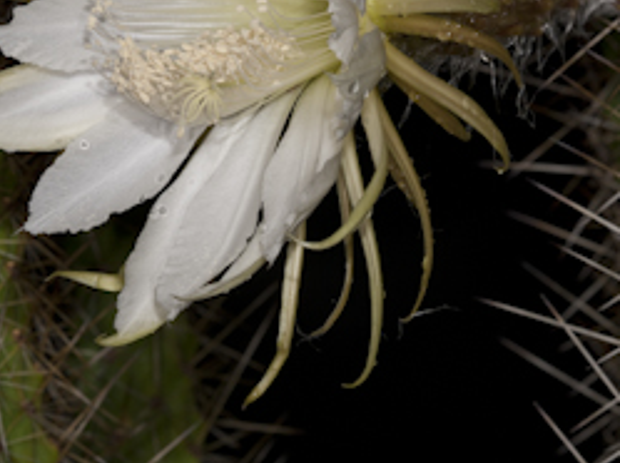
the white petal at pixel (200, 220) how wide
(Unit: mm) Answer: 21
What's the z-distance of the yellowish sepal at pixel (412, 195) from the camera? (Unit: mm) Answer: 442
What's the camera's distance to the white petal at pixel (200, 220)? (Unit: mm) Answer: 448
